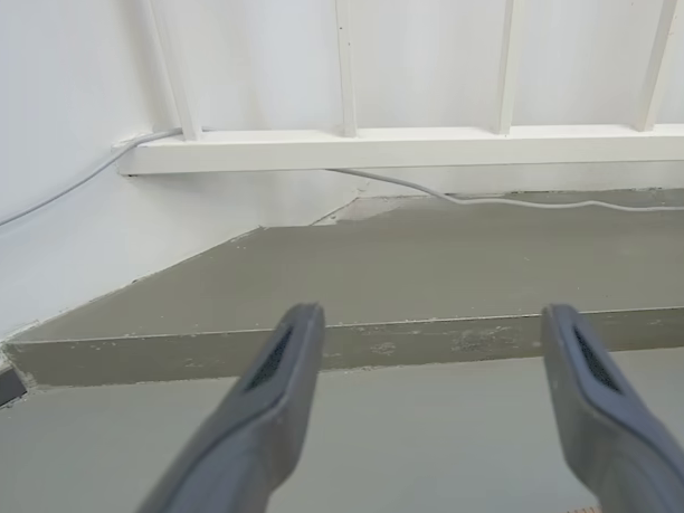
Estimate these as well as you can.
Euclidean distance the raised step at [425, 279] to the white railing at [483, 142] (mm)	201
further back: pixel [334, 34] or the raised step at [425, 279]	raised step at [425, 279]
d(pixel [580, 114], pixel [662, 220]) (mm)	228
distance camera to pixel [363, 142] (mm)	694
measured distance pixel [334, 34] to pixel [475, 266] (mm)	360
sensor-to-pixel [77, 357] distance (mm)	708
d(pixel [114, 305], pixel [363, 142]) (mm)	386
